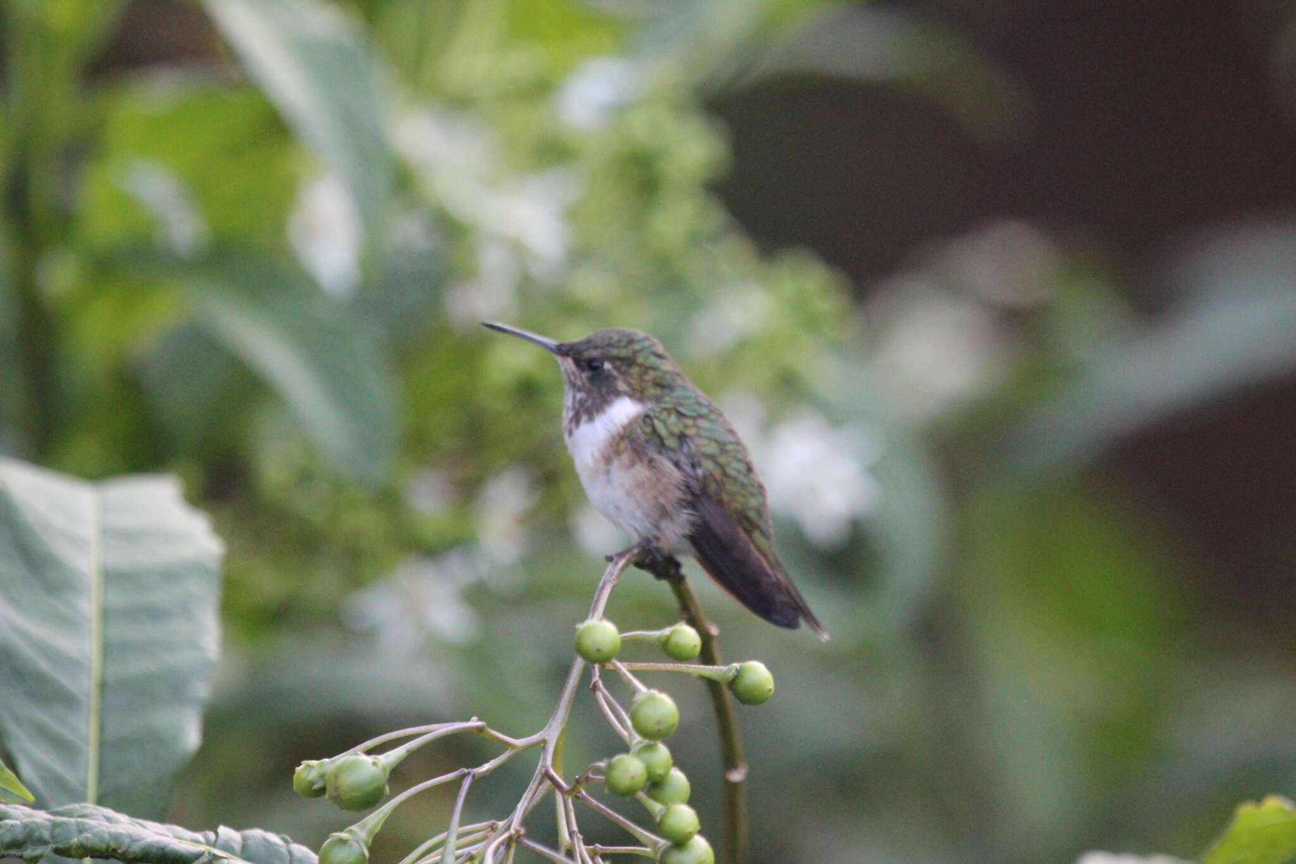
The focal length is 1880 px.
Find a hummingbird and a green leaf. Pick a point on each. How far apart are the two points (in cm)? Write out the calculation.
Hummingbird: at (669, 466), depth ≈ 31.0 cm
Green leaf: at (301, 354), depth ≈ 39.9 cm
Difference in the image plane ≈ 8.0 cm
Depth difference = 39.9 − 31.0 = 8.9 cm
Straight-line distance = √(difference in the image plane² + depth difference²) = √(8.0² + 8.9²) = 12.0 cm
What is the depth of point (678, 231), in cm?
41.3
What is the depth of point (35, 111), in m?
0.401
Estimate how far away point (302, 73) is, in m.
0.389
